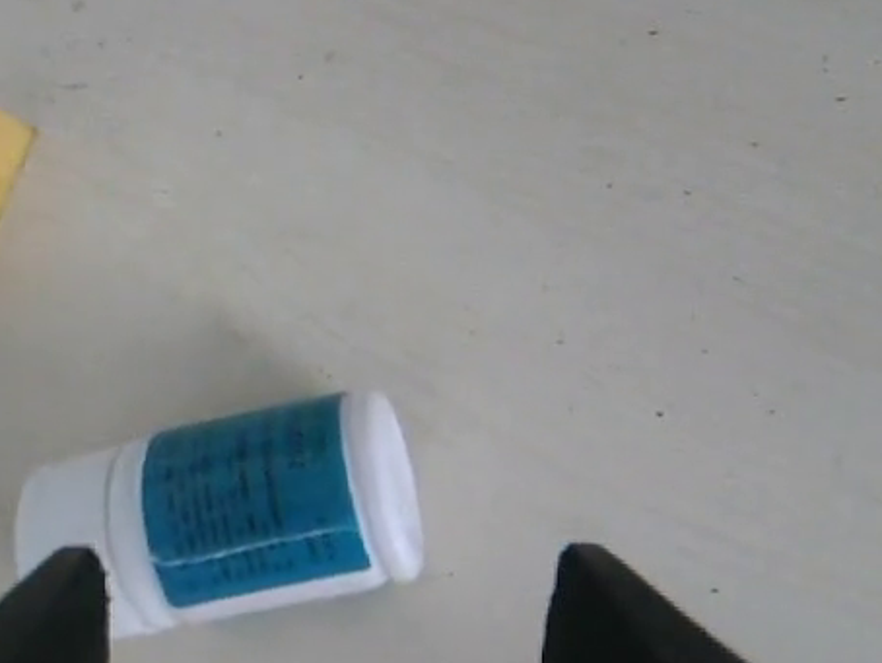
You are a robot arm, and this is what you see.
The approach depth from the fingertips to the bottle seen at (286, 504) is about 4.6 cm.
